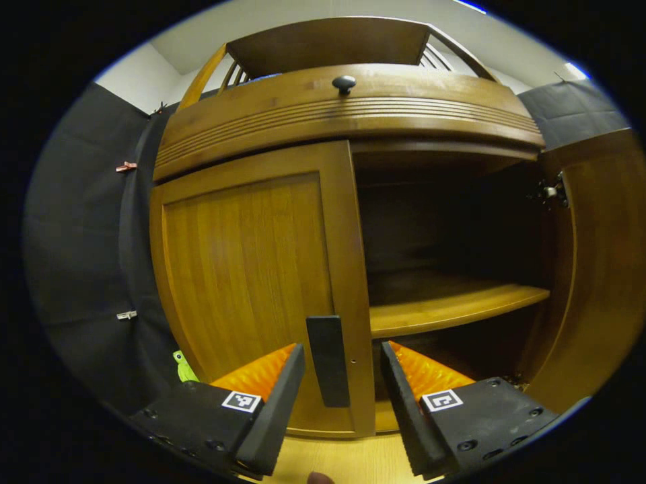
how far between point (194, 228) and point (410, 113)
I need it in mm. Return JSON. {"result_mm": 285}
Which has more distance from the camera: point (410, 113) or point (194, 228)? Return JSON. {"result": "point (194, 228)"}
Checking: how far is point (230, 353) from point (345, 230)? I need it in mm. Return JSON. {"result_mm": 229}
